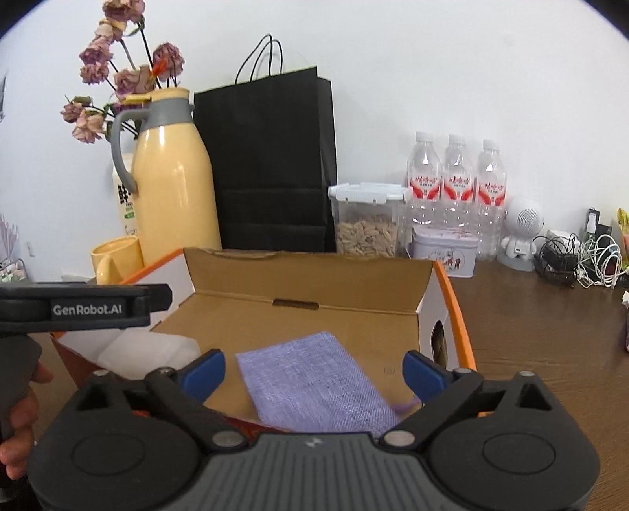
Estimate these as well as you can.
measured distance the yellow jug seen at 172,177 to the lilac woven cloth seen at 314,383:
33.9 cm
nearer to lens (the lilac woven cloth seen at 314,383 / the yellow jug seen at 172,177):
The lilac woven cloth
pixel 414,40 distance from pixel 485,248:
42.5 cm
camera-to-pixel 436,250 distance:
42.1 cm
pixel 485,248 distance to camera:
48.4 cm
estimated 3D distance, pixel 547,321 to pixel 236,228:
52.8 cm
